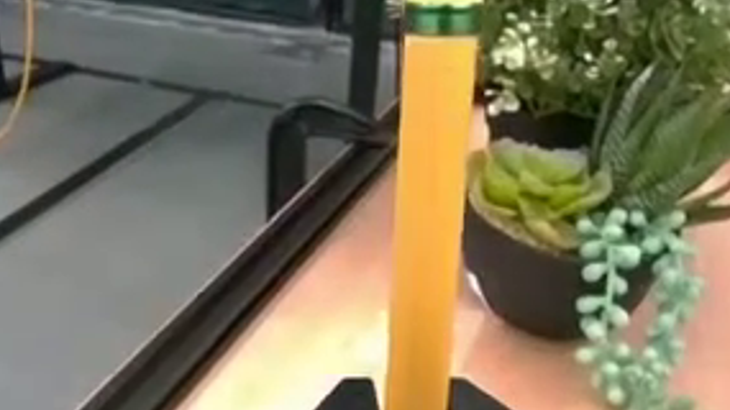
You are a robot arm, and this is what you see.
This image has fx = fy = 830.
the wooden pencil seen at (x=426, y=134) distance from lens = 0.3 ft
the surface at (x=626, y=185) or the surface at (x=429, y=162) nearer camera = The surface at (x=429, y=162)
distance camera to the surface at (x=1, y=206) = 7.0 ft
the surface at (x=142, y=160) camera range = 7.9 ft
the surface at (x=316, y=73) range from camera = 10.4 ft
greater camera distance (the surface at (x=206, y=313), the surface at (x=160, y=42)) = The surface at (x=160, y=42)
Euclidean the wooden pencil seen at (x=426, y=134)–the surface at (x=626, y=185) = 1.0 ft
